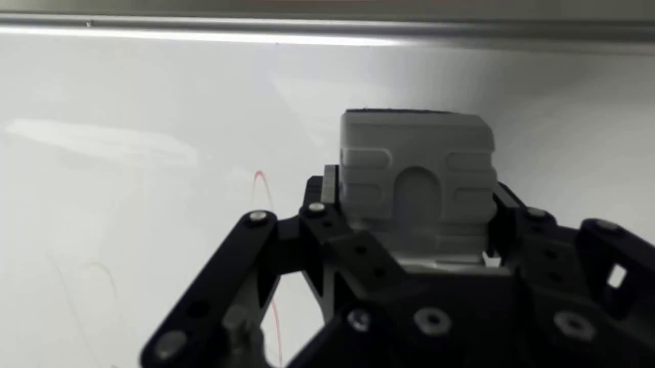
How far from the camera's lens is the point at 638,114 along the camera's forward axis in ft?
0.651

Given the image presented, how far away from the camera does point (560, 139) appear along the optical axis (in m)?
0.213

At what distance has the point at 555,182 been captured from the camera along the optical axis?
8.66 inches

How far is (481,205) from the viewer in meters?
0.136

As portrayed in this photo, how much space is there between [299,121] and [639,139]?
0.207 metres

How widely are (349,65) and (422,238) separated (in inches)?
5.50

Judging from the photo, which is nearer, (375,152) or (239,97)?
(375,152)

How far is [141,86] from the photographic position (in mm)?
275

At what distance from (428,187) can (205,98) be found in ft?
0.634

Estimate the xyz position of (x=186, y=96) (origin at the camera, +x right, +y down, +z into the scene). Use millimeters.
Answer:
(-104, -67, 268)

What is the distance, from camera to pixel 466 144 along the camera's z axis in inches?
5.40

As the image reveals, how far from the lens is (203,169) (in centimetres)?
28.3

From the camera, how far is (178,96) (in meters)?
0.270

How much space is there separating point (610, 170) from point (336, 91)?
17.5 centimetres

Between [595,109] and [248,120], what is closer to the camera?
[595,109]

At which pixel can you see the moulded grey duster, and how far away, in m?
(416, 154), 0.138 m

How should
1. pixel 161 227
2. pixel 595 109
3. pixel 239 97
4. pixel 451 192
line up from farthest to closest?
pixel 161 227 > pixel 239 97 > pixel 595 109 > pixel 451 192

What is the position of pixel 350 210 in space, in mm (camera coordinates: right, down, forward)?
(11, 11, 138)
